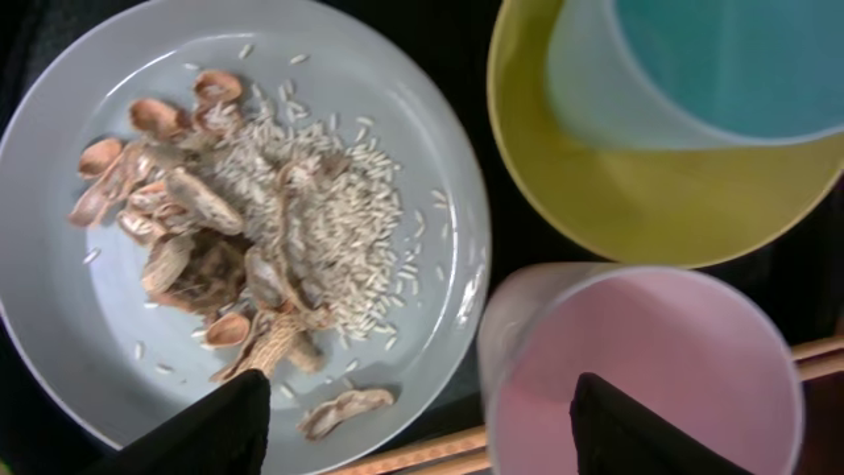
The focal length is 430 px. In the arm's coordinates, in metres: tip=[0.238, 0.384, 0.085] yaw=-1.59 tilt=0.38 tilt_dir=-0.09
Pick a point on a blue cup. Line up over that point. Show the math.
Blue cup: pixel (712, 66)
Spot straight below the gripper: (412, 308)
Gap right in the image ≈ 0.111 m
Gap up in the image ≈ 0.097 m
Image right, in the arm's axes = (cos(yaw), sin(yaw)) = (cos(-1.59), sin(-1.59)) = (-0.019, -1.000)
Image up, in the arm's axes = (-sin(yaw), cos(yaw)) = (1.000, -0.019)
Move = gap right * image right + gap up * image up = 0.111 * (-0.019, -1.000) + 0.097 * (1.000, -0.019) = (0.095, -0.113) m
Target = tip + move = (0.238, 0.384) + (0.095, -0.113) = (0.333, 0.271) m
Distance to move = sqrt(0.095^2 + (-0.113)^2) = 0.148 m
Lined up before the move (within 0.02 m)? 0.148 >= 0.02, so no
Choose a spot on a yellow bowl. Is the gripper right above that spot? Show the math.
Yellow bowl: pixel (620, 198)
Spot straight below the gripper: (412, 308)
Gap right in the image ≈ 0.087 m
Gap up in the image ≈ 0.048 m
Image right, in the arm's axes = (cos(yaw), sin(yaw)) = (cos(-1.59), sin(-1.59)) = (-0.019, -1.000)
Image up, in the arm's axes = (-sin(yaw), cos(yaw)) = (1.000, -0.019)
Move = gap right * image right + gap up * image up = 0.087 * (-0.019, -1.000) + 0.048 * (1.000, -0.019) = (0.046, -0.088) m
Target = tip + move = (0.238, 0.384) + (0.046, -0.088) = (0.284, 0.296) m
Distance to move = sqrt(0.046^2 + (-0.088)^2) = 0.099 m
Lined up (within 0.02 m)? 0.099 >= 0.02, so no
